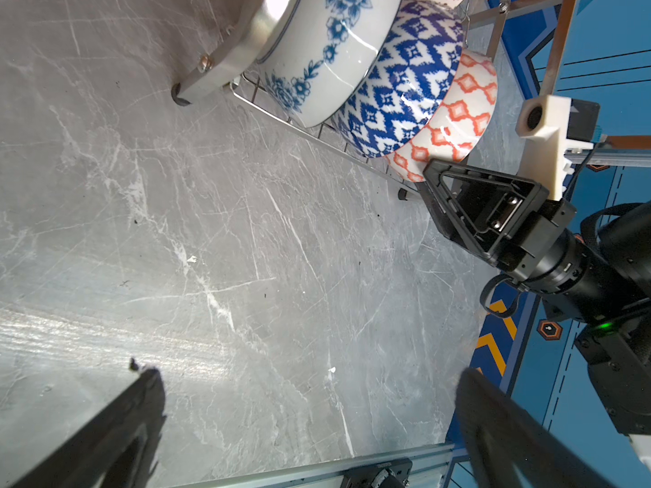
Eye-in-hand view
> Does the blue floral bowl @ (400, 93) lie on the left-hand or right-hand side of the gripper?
right
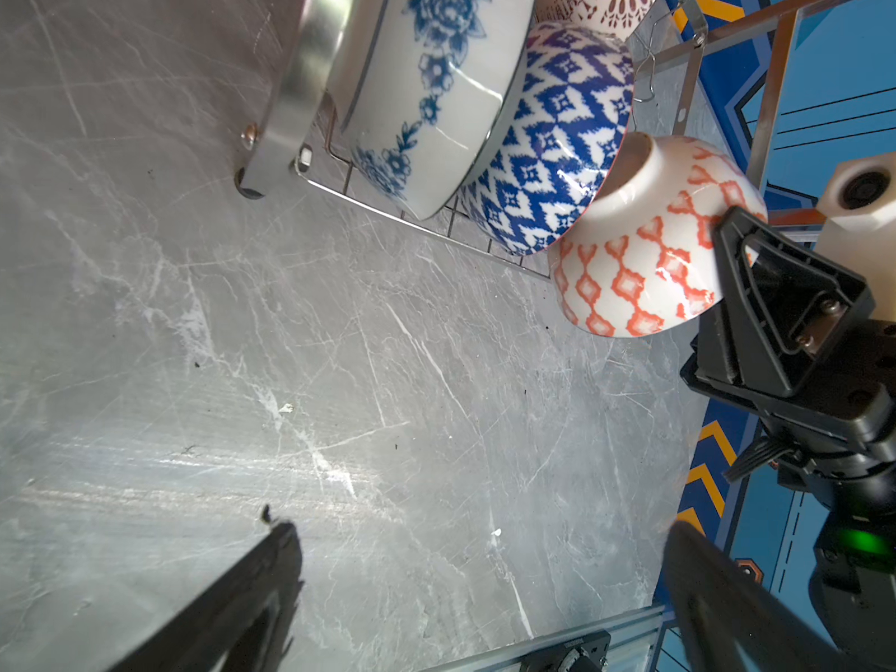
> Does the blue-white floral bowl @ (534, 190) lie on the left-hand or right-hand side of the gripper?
right
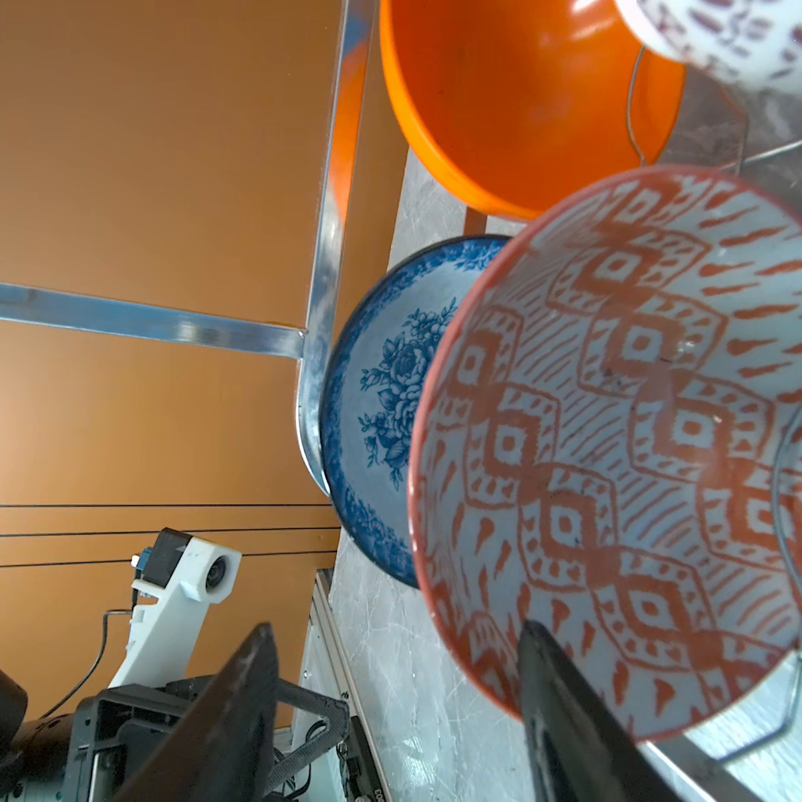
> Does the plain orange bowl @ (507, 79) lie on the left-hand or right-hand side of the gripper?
right
